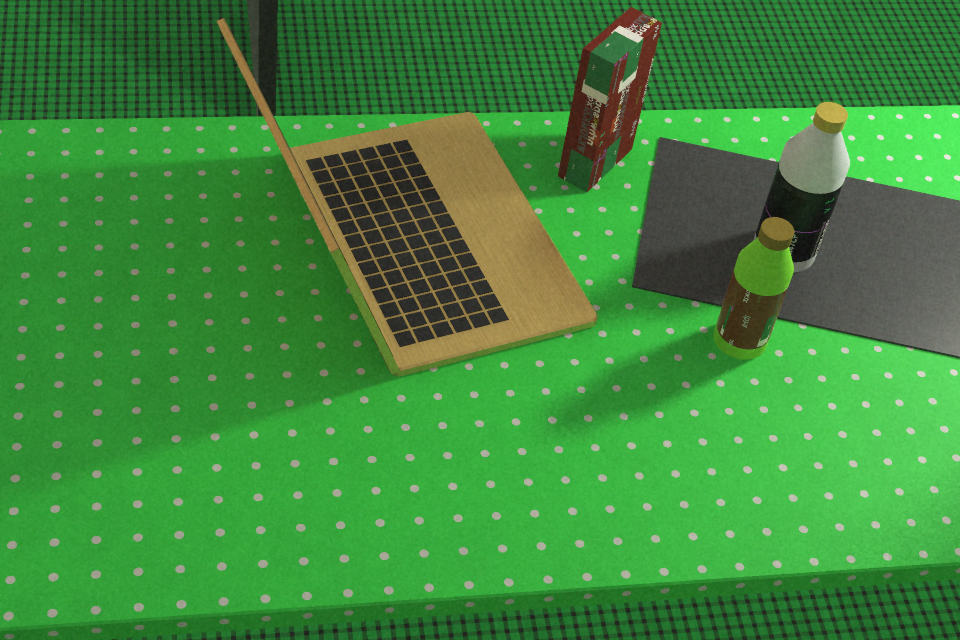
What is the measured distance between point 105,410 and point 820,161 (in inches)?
27.51

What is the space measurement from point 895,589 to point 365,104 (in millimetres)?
1289

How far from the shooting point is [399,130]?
5.611ft

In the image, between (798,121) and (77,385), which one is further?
(798,121)

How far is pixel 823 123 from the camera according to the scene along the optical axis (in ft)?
5.002

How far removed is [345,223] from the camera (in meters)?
1.609

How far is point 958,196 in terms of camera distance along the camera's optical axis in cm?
175.4

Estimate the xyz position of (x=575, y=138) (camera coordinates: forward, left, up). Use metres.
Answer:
(1.658, -0.097, 0.184)

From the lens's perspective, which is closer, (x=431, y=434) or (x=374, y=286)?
(x=431, y=434)

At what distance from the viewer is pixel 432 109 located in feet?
9.898

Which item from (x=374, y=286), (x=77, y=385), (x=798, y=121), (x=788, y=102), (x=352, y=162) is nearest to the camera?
(x=77, y=385)

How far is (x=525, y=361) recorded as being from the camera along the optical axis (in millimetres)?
1531

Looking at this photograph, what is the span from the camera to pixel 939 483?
4.879 ft

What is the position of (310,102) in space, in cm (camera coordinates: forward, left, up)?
(299.3, 31.0, 39.8)

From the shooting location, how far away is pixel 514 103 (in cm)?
305.3

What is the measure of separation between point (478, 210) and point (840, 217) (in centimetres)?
38.4

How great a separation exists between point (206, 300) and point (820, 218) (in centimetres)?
59.7
